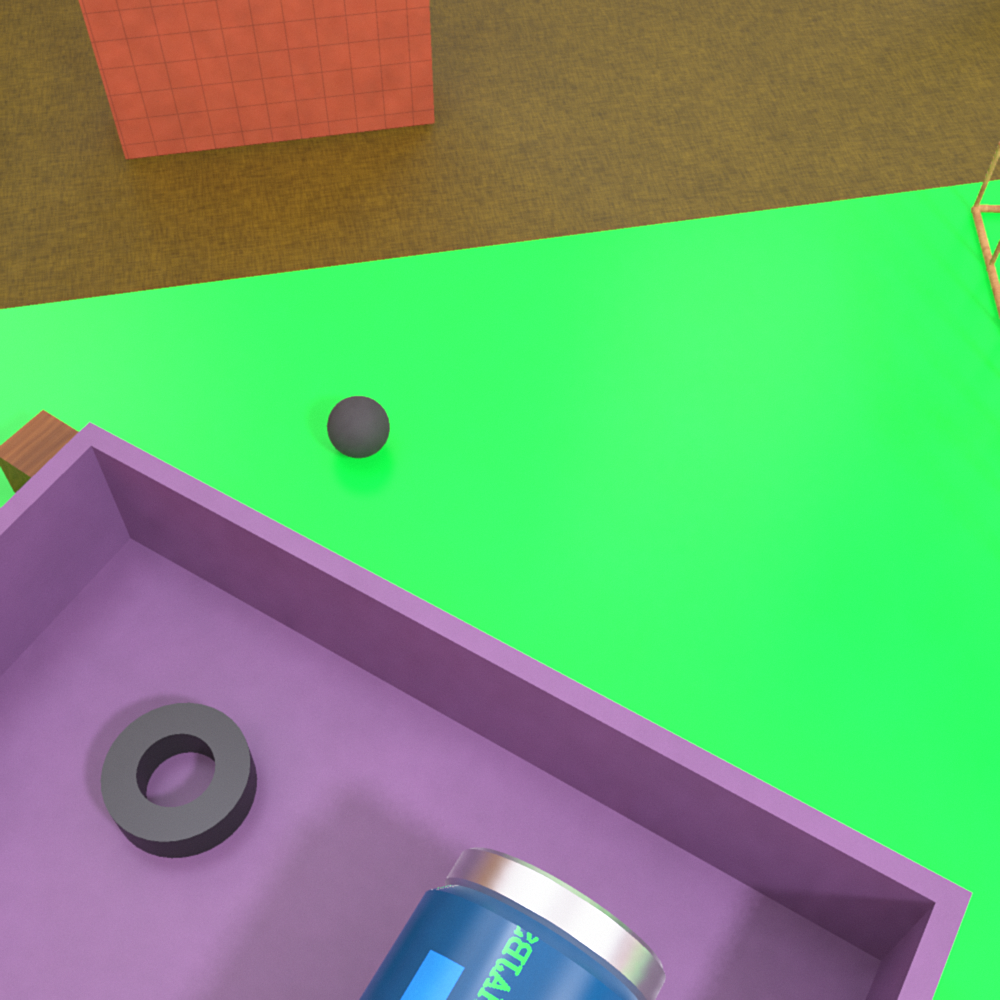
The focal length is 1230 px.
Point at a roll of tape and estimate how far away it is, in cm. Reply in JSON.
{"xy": [162, 744], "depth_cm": 51.5}
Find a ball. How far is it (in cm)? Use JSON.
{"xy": [358, 426], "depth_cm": 60.1}
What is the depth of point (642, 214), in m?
1.983
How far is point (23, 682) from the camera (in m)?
0.547
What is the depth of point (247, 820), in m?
0.511
